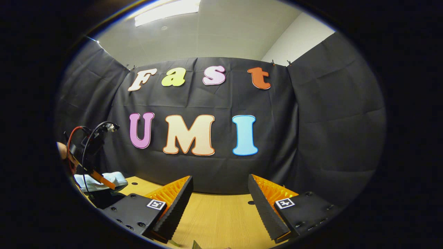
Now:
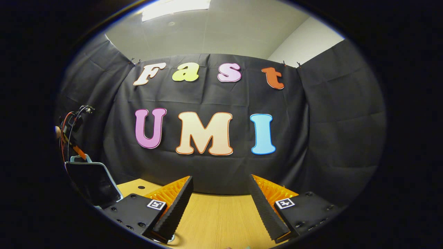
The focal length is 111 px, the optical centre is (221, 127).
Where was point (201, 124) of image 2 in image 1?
[185, 126]
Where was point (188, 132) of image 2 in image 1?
[173, 134]
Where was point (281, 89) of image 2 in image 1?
[267, 89]
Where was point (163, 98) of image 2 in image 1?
[153, 102]
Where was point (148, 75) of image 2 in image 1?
[141, 81]
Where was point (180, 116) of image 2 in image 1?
[166, 119]
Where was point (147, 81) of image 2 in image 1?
[140, 87]
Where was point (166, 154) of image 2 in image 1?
[155, 153]
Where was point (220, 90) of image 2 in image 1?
[204, 93]
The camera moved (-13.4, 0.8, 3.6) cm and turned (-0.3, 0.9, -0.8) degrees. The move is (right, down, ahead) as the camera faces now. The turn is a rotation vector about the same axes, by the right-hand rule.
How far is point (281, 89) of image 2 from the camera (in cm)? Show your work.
Same point in image 1: (267, 89)
Lens distortion: too large to triangulate
Depth ~ 82.0 cm
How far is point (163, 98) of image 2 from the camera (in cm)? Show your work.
Same point in image 1: (153, 102)
Lens distortion: too large to triangulate
Depth ~ 71.5 cm
